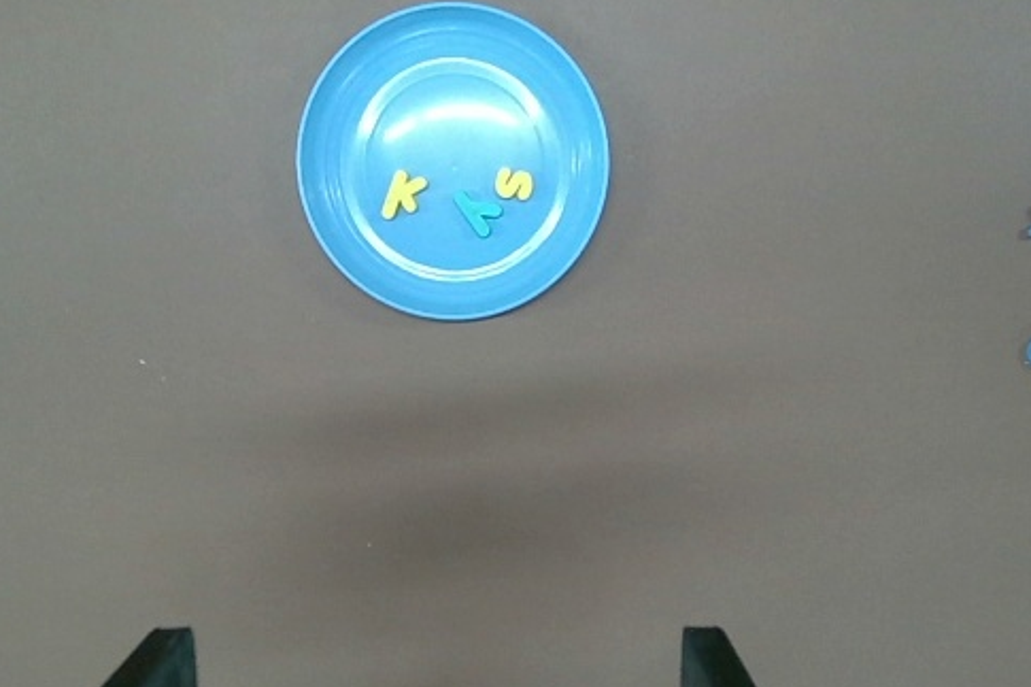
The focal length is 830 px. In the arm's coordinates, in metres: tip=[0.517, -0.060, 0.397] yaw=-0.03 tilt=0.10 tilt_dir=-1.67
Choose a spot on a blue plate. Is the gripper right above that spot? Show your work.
Blue plate: at (451, 139)
Spot straight below the gripper: (481, 322)
Error right in the image ≈ -0.018 m
Error up in the image ≈ 0.119 m
Image right, in the arm's axes = (cos(yaw), sin(yaw)) = (cos(-0.03), sin(-0.03)) = (1.000, -0.030)
Image up, in the arm's axes = (-sin(yaw), cos(yaw)) = (0.030, 1.000)
Move = error right · image right + error up · image up = -0.018 · (1.000, -0.030) + 0.119 · (0.030, 1.000) = (-0.014, 0.120) m
Goal = tip + move = (0.517, -0.060) + (-0.014, 0.120) = (0.503, 0.060) m
Distance to move = √((-0.014)² + 0.120²) = 0.121 m
Lined up (within 0.02 m)? 0.121 ≥ 0.02, so no
